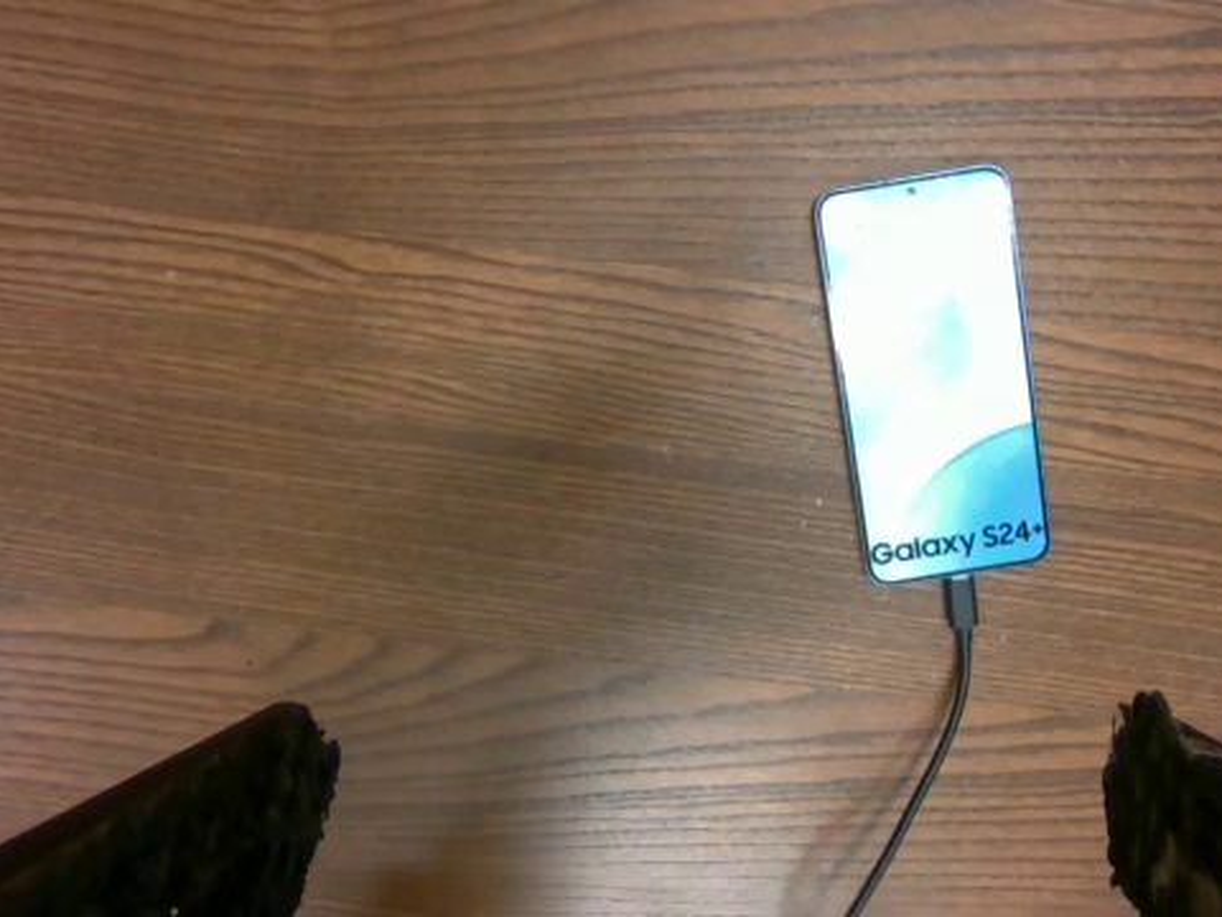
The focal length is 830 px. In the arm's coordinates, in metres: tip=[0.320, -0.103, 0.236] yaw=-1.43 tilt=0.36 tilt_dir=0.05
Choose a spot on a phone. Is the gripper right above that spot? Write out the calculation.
Phone: pixel (917, 233)
Where the gripper would land: (707, 482)
Offset right in the image ≈ 0.081 m
Offset up in the image ≈ 0.100 m
Image right, in the arm's axes = (cos(yaw), sin(yaw)) = (cos(-1.43), sin(-1.43)) = (0.140, -0.990)
Image up, in the arm's axes = (-sin(yaw), cos(yaw)) = (0.990, 0.140)
Move = offset right · image right + offset up · image up = 0.081 · (0.140, -0.990) + 0.100 · (0.990, 0.140) = (0.110, -0.066) m
New position = tip + move = (0.320, -0.103) + (0.110, -0.066) = (0.430, -0.169) m
Distance to move = √(0.110² + (-0.066)²) = 0.128 m
Lined up (within 0.02 m)? 0.128 ≥ 0.02, so no
